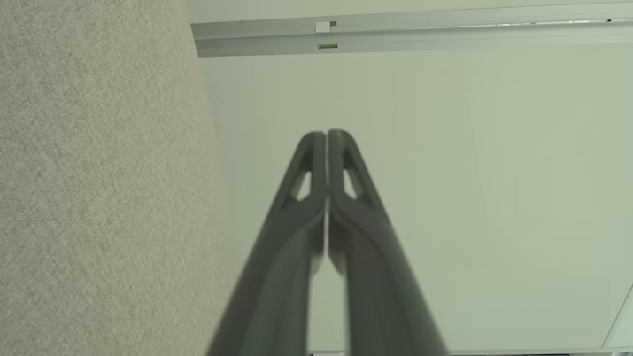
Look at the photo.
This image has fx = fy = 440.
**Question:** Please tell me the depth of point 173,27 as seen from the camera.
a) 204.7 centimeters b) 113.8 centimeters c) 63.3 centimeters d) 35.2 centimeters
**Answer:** d

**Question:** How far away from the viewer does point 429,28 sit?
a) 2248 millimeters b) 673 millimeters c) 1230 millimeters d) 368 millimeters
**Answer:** b

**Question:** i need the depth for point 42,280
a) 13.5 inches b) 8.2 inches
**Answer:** b

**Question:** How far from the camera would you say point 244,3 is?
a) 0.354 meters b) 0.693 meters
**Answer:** b

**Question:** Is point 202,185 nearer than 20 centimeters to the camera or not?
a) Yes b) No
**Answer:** b

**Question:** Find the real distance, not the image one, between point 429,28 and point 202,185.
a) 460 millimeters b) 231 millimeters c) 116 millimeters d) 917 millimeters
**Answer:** a

